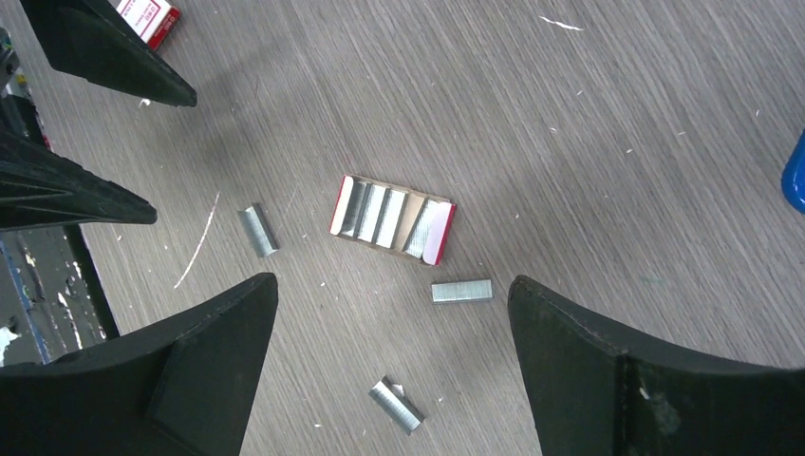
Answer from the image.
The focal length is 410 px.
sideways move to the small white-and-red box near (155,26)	169 mm to the left.
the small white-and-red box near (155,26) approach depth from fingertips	217 mm.
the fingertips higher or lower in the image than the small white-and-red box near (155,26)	Lower.
